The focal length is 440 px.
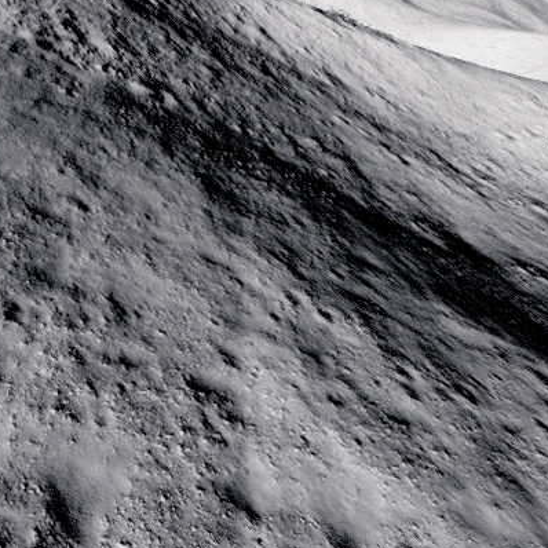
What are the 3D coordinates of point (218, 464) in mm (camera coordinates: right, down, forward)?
(-920, 3128, 6812)

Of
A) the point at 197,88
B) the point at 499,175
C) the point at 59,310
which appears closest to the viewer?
the point at 59,310

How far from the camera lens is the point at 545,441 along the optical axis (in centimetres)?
966

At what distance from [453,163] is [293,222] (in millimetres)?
19262

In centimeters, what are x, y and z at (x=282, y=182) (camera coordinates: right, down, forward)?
(27, -330, 1711)

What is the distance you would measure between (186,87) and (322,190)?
26.7ft

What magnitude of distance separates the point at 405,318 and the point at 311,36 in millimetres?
32754

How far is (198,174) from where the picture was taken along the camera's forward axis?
14872 millimetres

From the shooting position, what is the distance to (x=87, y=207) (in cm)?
1108

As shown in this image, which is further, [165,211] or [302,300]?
[165,211]

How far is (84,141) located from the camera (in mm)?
13529

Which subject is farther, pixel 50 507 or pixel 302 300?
pixel 302 300

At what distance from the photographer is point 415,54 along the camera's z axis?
44.4m

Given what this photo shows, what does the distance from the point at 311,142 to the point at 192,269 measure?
13811 mm

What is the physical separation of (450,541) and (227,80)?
23.1 m

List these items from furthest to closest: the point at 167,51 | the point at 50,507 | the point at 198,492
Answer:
the point at 167,51 → the point at 198,492 → the point at 50,507

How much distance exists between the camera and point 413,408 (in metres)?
9.31

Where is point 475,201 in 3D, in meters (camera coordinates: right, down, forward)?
(10.66, -3.66, 25.08)

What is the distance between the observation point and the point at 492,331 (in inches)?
519

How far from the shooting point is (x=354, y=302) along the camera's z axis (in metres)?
12.0

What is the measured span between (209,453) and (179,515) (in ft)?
3.82

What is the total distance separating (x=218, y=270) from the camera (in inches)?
437

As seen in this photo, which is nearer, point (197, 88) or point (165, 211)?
point (165, 211)
